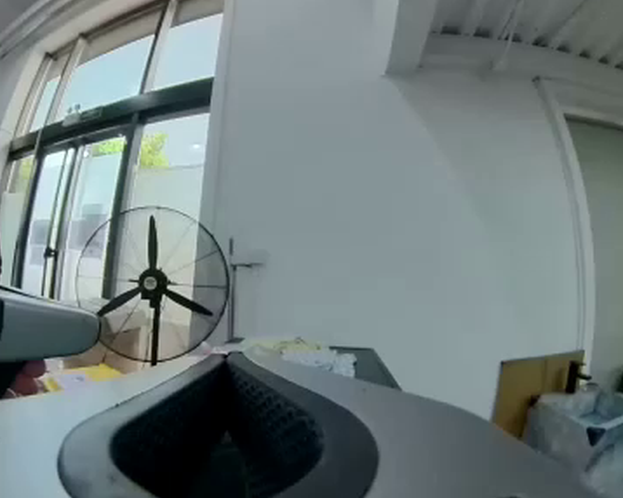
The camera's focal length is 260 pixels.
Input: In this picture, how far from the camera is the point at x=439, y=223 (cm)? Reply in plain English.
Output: The camera sees the point at x=439, y=223 at a depth of 135.3 cm.
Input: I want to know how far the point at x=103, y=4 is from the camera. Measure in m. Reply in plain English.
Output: From the lens, the point at x=103, y=4 is about 1.637 m away.
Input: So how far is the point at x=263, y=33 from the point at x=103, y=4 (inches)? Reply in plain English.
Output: The direct distance between the point at x=263, y=33 and the point at x=103, y=4 works out to 93.9 in.
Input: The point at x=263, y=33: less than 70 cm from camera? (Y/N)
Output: N
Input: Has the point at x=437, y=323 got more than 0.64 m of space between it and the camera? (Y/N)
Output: Y
